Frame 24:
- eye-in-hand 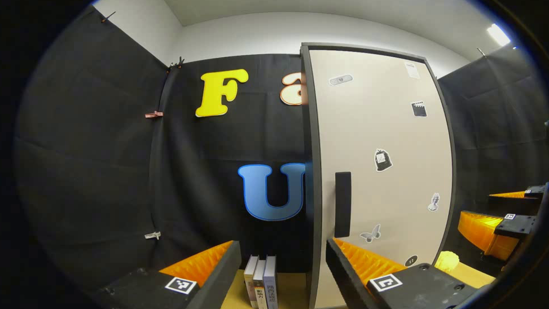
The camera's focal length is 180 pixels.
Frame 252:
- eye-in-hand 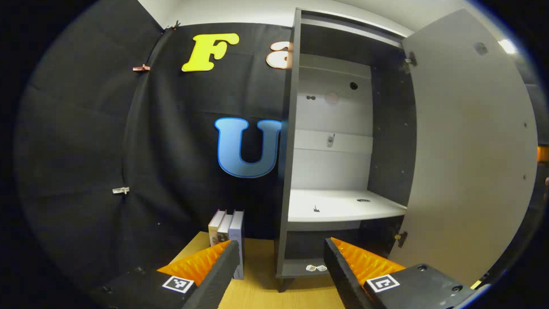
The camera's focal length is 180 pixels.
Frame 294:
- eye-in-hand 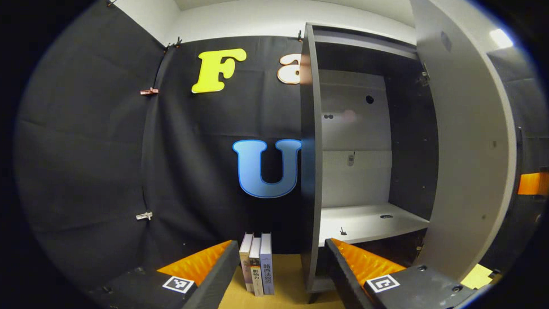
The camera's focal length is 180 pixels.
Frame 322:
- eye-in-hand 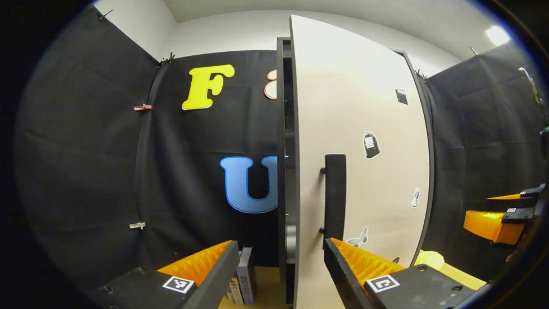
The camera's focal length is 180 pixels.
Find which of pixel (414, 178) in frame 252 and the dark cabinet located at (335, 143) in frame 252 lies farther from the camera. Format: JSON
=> {"value": "dark cabinet located at (335, 143) in frame 252"}
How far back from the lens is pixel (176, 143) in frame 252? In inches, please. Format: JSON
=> {"value_in": 30.0}
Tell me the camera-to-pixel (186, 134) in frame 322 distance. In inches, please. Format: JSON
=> {"value_in": 32.9}
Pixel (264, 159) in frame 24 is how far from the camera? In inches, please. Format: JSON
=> {"value_in": 32.5}
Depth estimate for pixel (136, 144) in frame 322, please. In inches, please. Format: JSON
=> {"value_in": 30.8}
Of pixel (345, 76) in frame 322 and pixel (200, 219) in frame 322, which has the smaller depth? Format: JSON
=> {"value": "pixel (345, 76) in frame 322"}
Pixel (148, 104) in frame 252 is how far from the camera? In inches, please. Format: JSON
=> {"value_in": 29.1}
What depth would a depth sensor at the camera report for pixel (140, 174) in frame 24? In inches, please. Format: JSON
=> {"value_in": 28.3}
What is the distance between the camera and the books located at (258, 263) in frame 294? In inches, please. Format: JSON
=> {"value_in": 17.0}
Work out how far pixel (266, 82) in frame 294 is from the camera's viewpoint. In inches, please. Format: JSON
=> {"value_in": 32.8}
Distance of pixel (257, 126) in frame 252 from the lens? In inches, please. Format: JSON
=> {"value_in": 31.7}
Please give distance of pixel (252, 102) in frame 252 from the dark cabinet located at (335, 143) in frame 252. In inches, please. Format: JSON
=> {"value_in": 16.9}
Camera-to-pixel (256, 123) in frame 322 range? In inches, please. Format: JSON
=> {"value_in": 33.6}
